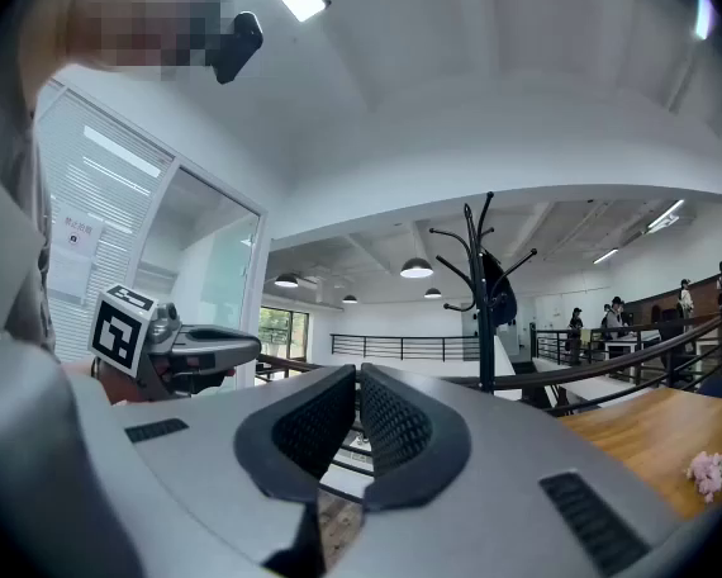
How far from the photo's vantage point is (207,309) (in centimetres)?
126.8

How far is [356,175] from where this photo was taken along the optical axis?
1.534 m

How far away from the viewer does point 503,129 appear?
1.019m

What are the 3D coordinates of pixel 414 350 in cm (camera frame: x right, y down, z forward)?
(161.1, 186.3, 554.4)

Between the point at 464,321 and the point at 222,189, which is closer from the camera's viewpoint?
the point at 222,189

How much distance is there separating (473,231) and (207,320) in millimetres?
1792

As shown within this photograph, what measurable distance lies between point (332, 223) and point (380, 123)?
126.9 centimetres

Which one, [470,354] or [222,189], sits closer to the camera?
[222,189]

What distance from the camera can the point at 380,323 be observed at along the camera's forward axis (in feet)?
19.956

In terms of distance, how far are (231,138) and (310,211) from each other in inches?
44.73

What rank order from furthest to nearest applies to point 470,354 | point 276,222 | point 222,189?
point 470,354, point 276,222, point 222,189

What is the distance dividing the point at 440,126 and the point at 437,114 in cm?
22.6

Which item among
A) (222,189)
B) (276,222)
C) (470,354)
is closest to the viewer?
(222,189)

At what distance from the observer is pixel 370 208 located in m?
1.365

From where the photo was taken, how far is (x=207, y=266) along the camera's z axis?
1307mm

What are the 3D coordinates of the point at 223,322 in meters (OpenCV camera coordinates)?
(-1.102, 0.285, 1.344)

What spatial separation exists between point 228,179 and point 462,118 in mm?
2189

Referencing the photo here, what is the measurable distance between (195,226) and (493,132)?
2549mm

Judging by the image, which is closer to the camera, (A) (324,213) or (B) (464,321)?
(A) (324,213)

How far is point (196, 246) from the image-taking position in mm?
1244

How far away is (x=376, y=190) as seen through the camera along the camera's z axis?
1393 millimetres

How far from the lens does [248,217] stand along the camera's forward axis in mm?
1626

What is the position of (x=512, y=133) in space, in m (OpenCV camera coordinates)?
(1.202, -1.198, 0.981)
